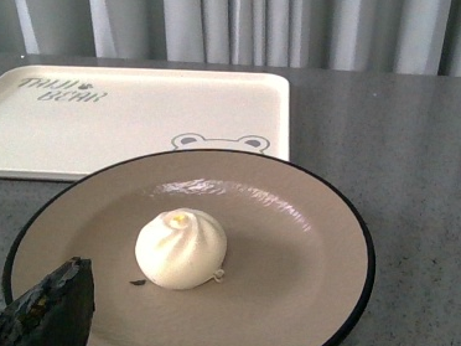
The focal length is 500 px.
Prompt: When the beige plate at pixel (305, 256) is dragged toward the photo's centre, which side of it leads, right or left?
Response: Left

Prompt: If this photo were cropped to just its right half, would most of the beige plate at pixel (305, 256) survive the crop?
Response: Yes

Prompt: Which side of the photo is the cream tray at pixel (32, 125) not on, right or left?
Response: Right

